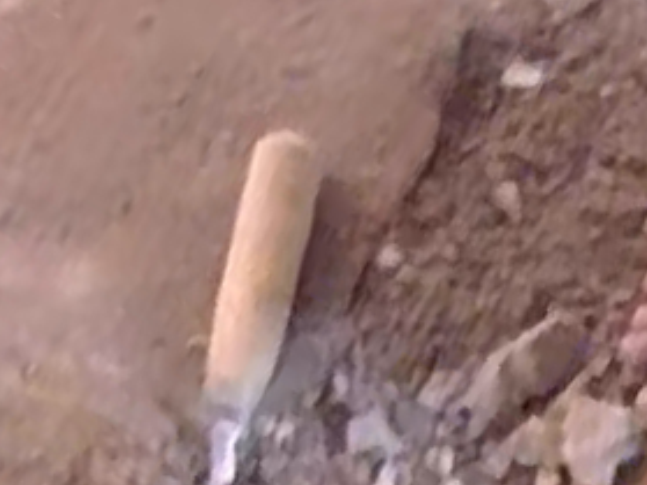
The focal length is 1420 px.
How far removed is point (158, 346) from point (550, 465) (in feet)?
0.619

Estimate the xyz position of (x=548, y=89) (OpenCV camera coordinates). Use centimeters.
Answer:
(11.3, -7.7, 71.8)

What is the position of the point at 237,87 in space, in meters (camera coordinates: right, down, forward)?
(-0.040, -0.074, 0.707)

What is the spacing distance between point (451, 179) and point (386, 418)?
0.125m

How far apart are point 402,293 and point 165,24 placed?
19.7 cm

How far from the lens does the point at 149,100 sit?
0.713 metres

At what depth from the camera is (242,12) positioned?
0.739 metres

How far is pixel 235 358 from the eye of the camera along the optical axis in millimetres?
613

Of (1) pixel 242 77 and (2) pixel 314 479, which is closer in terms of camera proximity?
(2) pixel 314 479

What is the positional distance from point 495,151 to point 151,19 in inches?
7.46

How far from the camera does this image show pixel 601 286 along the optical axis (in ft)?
2.162

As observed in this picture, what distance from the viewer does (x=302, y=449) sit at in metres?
0.633

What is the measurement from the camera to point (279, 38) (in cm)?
71.8

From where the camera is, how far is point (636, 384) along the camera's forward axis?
0.626 m

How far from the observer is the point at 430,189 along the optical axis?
26.79 inches

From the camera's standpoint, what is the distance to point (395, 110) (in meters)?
0.694

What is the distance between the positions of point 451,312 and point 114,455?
0.165m

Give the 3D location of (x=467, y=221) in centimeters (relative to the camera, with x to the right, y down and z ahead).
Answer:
(6.8, -1.0, 67.6)

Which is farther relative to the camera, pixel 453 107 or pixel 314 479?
pixel 453 107

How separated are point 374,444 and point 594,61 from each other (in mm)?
237
